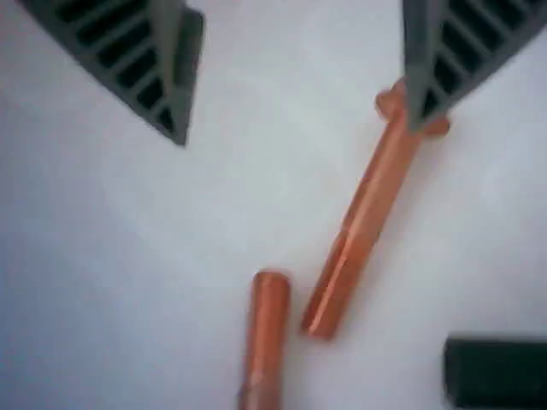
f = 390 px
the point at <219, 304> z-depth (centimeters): 24.8
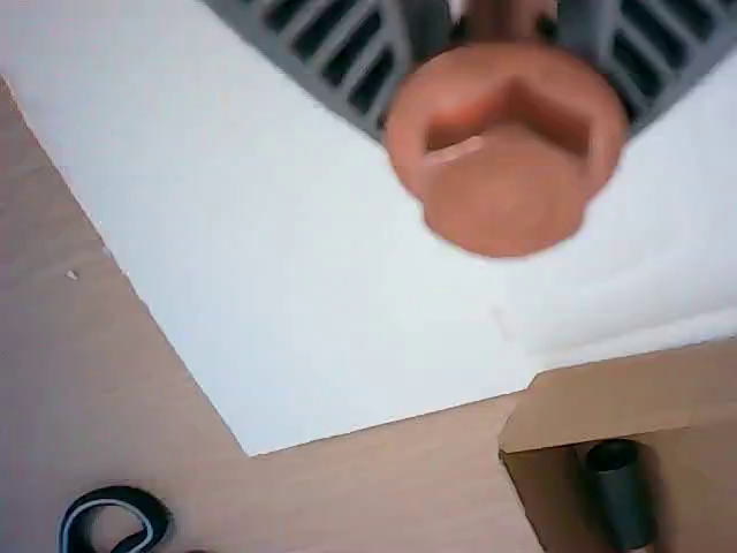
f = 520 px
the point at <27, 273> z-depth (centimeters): 25.7
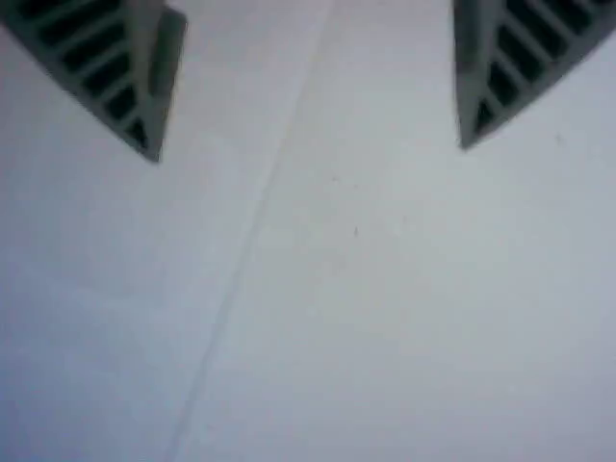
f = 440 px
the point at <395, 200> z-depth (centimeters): 24.7
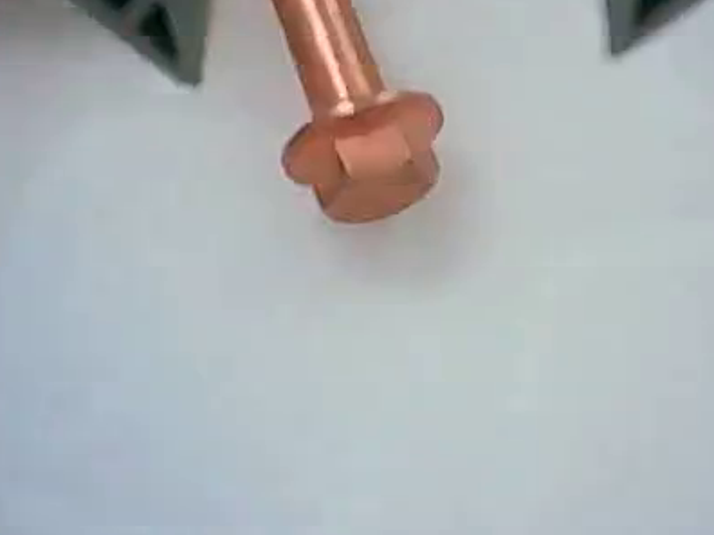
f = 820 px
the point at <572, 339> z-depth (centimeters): 24.2
